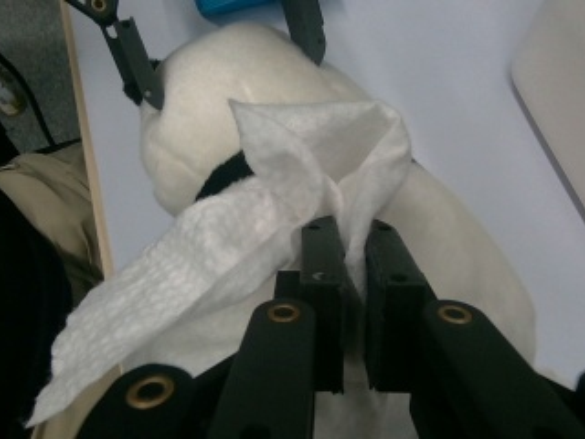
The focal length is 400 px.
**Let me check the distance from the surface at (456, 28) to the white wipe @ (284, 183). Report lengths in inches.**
~11.5 inches

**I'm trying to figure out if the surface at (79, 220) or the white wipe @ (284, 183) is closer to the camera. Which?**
The white wipe @ (284, 183) is nearer.

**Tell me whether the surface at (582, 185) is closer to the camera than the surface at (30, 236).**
yes

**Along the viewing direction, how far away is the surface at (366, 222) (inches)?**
4.3 inches or so.

